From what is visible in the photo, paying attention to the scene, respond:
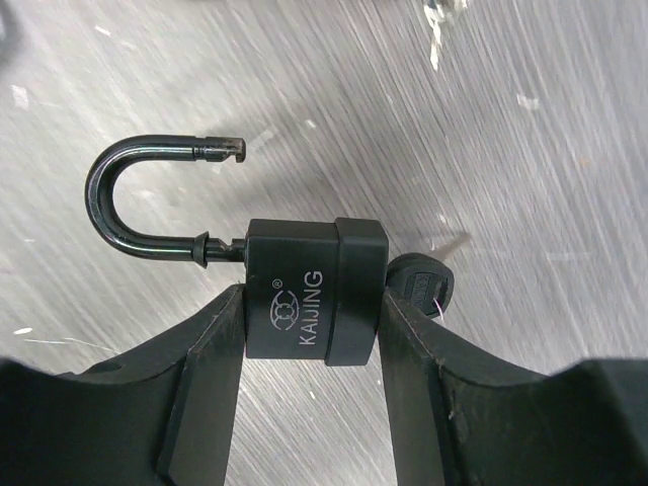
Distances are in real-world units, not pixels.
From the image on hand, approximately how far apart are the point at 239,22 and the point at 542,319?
0.236 metres

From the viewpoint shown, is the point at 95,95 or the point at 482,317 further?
the point at 482,317

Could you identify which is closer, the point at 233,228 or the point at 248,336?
the point at 248,336

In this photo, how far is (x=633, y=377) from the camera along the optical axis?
1.33 inches

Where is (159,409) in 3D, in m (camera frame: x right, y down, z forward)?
(-0.027, 0.027, 0.067)

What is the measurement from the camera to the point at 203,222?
0.209 meters

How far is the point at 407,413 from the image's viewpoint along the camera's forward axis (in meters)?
0.100

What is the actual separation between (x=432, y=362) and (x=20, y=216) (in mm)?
217

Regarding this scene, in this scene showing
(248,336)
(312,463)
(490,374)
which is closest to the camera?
(490,374)

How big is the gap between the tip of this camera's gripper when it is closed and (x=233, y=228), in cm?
8.0

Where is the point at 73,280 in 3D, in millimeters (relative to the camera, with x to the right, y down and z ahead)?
(-133, 18, 213)

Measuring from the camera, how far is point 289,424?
251mm

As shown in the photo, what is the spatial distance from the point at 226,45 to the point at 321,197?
3.38 inches

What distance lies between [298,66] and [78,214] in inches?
5.28

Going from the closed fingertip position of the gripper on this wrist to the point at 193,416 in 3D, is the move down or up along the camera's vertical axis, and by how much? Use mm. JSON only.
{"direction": "down", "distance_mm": 18}

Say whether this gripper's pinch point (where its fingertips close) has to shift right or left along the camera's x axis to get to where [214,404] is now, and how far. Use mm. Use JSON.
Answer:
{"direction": "left", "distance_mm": 24}

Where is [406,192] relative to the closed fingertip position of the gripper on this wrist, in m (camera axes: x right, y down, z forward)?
(0.049, -0.047, 0.063)

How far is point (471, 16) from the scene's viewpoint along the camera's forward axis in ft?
0.622

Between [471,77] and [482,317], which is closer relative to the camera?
[471,77]

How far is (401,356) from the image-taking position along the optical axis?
0.107 m

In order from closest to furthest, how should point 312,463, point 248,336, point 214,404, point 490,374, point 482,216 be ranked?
point 490,374 → point 214,404 → point 248,336 → point 482,216 → point 312,463

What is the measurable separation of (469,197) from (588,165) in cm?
6.8

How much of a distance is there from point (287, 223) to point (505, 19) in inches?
6.00

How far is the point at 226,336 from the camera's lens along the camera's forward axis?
113mm

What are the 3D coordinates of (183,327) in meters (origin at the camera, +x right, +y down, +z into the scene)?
(-0.034, 0.020, 0.101)

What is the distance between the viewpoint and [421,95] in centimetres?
19.9

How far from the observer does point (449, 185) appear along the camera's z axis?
213mm
